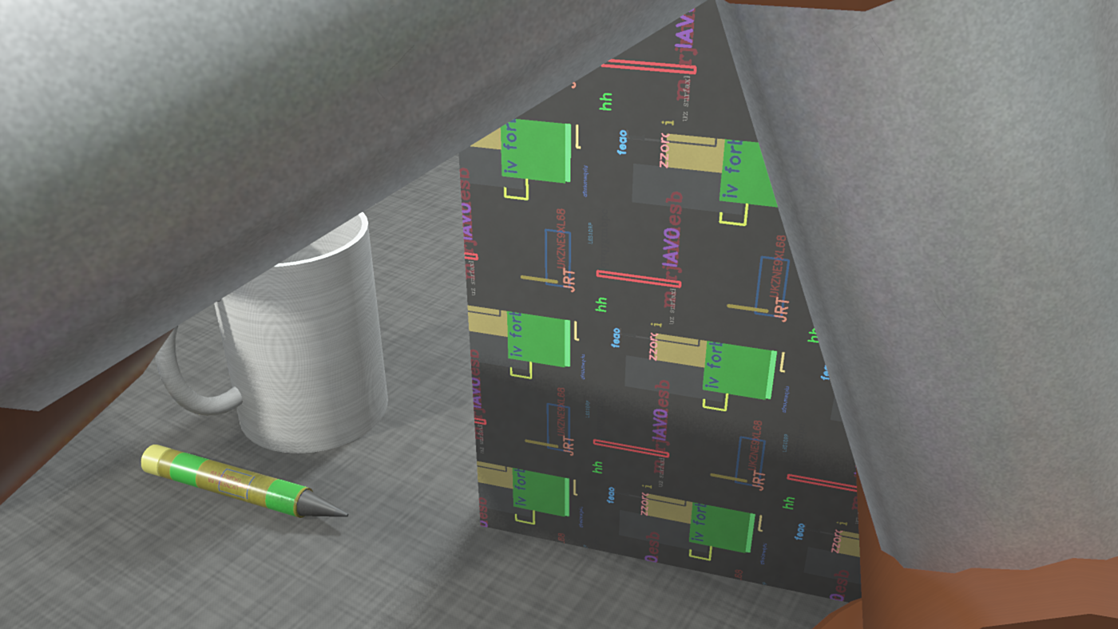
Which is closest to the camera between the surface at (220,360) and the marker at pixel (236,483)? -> The marker at pixel (236,483).
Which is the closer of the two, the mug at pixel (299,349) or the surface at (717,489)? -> The surface at (717,489).
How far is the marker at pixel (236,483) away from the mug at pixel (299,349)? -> Roughly 7.4 centimetres.
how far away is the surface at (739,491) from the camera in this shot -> Roughly 41.9 centimetres.
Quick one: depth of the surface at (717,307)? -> Roughly 37.8 centimetres.
